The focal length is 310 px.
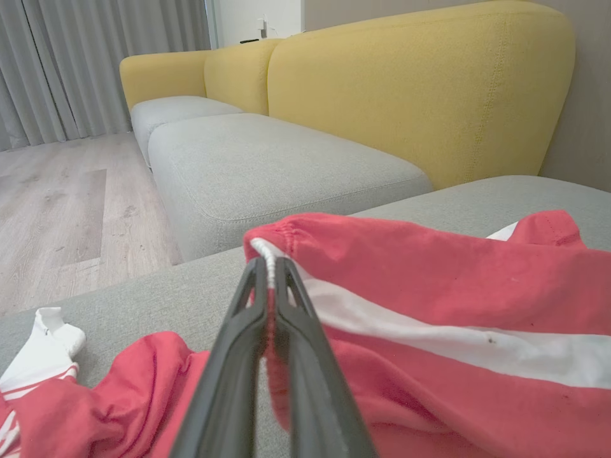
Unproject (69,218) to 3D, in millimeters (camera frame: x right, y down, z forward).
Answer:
(-1089, -52, 1315)

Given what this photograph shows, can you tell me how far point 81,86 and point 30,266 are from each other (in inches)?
100.70

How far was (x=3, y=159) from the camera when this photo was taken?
2254 mm

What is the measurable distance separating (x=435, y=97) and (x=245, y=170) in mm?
483

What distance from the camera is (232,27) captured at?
255.3 centimetres

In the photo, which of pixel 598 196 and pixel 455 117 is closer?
pixel 598 196

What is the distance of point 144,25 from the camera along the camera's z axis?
2.827 meters

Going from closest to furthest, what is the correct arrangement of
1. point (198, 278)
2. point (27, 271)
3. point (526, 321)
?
1. point (526, 321)
2. point (198, 278)
3. point (27, 271)

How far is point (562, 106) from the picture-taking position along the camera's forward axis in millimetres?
814

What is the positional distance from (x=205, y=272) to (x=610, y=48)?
3.279 ft

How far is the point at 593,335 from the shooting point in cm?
21.1

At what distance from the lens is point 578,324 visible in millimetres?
213

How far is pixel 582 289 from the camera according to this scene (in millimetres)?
221

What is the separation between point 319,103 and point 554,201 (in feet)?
2.844

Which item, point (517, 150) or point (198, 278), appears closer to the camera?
point (198, 278)

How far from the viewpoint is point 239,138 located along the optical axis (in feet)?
3.153

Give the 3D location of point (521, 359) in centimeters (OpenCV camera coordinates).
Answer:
(12.5, 7.5, 18.7)

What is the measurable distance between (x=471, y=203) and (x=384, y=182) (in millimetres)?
214

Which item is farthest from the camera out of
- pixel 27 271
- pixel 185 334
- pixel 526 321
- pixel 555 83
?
pixel 27 271

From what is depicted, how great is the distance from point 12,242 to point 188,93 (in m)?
1.798

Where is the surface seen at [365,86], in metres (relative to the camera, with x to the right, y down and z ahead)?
(0.177, -0.426, 0.973)

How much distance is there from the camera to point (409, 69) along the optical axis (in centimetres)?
83.1

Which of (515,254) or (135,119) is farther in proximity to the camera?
(135,119)
